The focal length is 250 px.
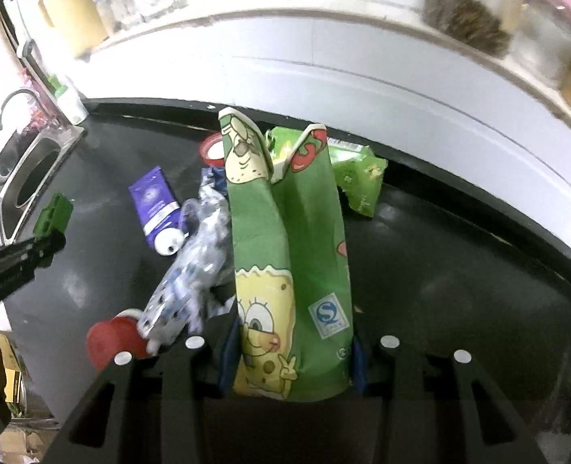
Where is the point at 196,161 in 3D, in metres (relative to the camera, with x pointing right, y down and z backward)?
(-0.120, -0.095, -0.310)

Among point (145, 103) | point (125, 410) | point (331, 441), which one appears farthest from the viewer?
point (145, 103)

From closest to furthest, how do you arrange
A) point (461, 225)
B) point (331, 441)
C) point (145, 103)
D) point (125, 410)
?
point (125, 410) → point (331, 441) → point (461, 225) → point (145, 103)

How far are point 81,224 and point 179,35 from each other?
306mm

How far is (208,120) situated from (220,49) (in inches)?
4.63

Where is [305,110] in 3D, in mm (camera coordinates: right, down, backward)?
(21, -135, -251)

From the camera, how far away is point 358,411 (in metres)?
0.17

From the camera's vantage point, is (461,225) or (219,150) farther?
(219,150)

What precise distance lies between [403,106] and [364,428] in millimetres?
292

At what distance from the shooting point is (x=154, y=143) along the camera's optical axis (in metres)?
0.34

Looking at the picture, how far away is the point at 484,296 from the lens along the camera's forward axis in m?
0.20

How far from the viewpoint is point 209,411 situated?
179 mm

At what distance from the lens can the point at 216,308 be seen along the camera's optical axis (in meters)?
0.20

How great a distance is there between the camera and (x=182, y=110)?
32.2cm

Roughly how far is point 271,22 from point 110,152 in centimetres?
36.7

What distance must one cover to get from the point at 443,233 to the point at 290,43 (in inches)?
9.76

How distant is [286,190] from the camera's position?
0.10 m

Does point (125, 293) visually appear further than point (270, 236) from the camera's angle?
Yes

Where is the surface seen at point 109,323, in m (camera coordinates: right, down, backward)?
(-0.169, 0.086, -0.181)

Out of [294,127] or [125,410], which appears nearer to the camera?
[125,410]

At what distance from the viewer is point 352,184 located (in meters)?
0.23

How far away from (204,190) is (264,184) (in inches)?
6.85

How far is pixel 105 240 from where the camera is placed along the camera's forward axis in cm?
27.2
